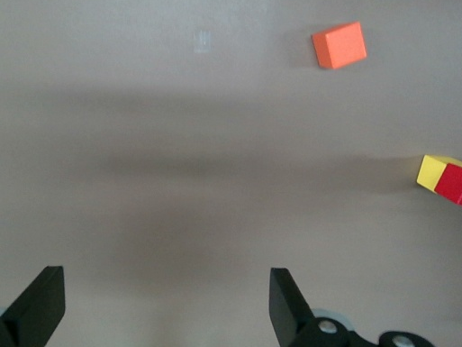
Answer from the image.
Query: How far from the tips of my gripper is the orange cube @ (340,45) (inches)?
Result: 16.6 inches
